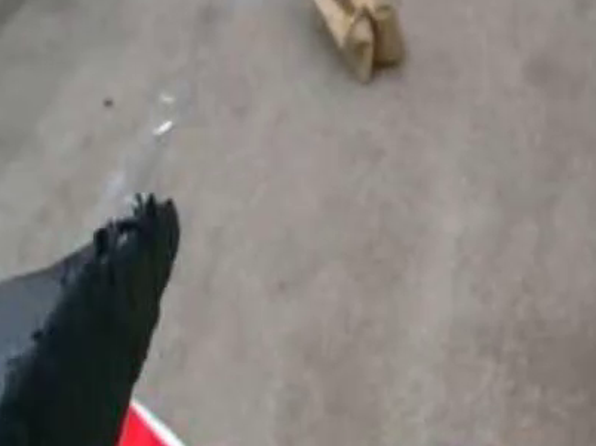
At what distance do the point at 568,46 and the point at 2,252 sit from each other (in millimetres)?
637

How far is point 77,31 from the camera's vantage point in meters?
1.020

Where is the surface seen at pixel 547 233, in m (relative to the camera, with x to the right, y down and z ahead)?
(0.235, 0.008, 0.650)

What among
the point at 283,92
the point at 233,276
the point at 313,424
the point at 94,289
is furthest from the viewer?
the point at 283,92

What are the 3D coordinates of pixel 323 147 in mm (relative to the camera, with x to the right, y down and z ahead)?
(32, -61, 783)

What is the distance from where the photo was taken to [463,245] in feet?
2.176

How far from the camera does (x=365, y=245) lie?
68.7 centimetres

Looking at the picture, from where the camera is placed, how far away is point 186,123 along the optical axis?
2.793 feet

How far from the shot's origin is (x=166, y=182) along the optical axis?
792mm

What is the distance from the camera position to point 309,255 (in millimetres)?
693

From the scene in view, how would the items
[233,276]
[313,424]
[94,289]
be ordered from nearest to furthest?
[94,289] → [313,424] → [233,276]

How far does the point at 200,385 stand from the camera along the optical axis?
24.61 inches

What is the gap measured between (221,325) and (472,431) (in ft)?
0.778

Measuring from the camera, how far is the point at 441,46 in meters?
0.860

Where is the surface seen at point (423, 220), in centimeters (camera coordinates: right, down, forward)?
(12.4, -0.2, 69.2)

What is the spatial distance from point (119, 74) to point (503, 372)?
57.8 centimetres

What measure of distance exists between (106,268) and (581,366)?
0.531 meters

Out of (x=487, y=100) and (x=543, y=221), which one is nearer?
(x=543, y=221)

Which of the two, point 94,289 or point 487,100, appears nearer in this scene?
point 94,289

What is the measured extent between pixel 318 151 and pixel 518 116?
0.219 meters

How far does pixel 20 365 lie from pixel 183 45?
35.52 inches

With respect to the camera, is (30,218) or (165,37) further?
(165,37)

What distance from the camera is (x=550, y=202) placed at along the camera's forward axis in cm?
67.3
